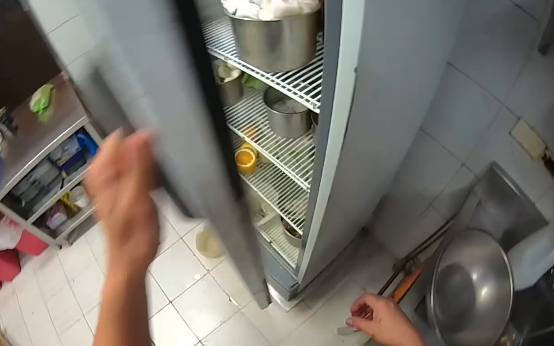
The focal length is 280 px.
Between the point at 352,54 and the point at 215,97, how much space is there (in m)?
0.15

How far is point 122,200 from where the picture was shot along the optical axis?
175 mm

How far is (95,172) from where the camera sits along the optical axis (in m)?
0.17

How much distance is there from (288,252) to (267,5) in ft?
2.98

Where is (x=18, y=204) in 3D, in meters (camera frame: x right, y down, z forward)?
(-1.503, 0.137, 1.081)

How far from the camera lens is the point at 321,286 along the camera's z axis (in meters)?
1.37

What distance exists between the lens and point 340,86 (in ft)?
0.93

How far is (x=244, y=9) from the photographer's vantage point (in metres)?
0.35

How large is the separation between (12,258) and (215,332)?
5.557 ft

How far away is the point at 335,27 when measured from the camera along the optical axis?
23.0cm

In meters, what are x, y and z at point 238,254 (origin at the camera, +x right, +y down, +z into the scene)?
(-0.057, 0.124, 0.402)

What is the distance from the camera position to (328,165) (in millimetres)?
397

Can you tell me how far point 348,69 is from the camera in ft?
0.84

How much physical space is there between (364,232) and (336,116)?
1.21 m

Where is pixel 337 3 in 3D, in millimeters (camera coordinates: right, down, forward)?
(59, -151, 208)

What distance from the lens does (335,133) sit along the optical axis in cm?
34.0
